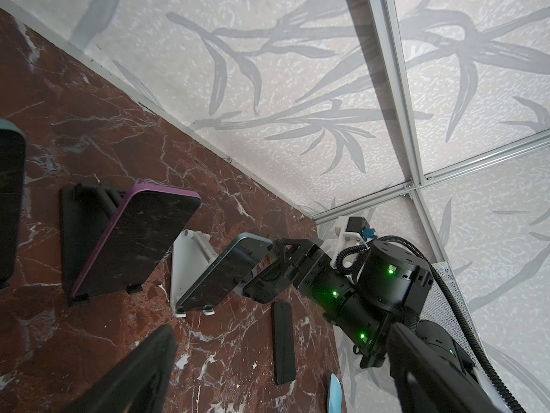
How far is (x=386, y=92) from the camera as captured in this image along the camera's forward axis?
19.05 inches

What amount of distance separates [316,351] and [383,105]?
603 millimetres

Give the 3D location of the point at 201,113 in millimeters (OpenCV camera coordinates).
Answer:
(-151, -180, 482)

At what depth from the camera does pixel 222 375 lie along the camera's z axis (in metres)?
0.370

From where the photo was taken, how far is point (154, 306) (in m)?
0.318

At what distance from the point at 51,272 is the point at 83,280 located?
0.052 m

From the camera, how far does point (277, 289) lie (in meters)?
0.456

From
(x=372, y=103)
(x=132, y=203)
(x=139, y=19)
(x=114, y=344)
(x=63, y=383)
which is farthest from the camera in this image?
(x=372, y=103)

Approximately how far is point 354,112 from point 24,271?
1.884 ft

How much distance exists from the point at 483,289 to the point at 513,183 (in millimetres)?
299

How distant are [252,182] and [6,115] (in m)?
0.429

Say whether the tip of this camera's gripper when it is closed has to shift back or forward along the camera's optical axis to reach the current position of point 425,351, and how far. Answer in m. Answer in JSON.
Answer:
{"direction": "back", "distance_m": 0.020}

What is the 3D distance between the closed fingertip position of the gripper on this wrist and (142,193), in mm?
162

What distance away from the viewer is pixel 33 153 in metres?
0.265

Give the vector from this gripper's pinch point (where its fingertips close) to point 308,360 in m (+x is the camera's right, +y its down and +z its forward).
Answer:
(0.083, 0.311, 0.488)

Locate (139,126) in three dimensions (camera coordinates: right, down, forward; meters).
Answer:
(-0.223, -0.123, 0.386)

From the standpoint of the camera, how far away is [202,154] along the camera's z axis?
489 millimetres

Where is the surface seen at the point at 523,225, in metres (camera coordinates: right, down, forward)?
(0.674, 0.047, 0.607)

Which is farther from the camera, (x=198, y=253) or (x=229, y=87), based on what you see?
(x=229, y=87)

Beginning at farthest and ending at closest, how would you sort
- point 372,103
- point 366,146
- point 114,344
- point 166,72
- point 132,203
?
point 366,146, point 372,103, point 166,72, point 114,344, point 132,203

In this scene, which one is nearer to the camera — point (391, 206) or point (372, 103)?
point (372, 103)

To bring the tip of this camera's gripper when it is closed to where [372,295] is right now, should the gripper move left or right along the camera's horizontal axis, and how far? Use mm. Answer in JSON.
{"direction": "right", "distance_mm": 111}

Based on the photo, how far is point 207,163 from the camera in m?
0.494

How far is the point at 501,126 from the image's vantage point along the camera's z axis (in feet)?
1.944

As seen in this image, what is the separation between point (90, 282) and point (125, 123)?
9.40 inches

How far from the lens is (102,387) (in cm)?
6.5

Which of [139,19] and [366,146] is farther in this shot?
[366,146]
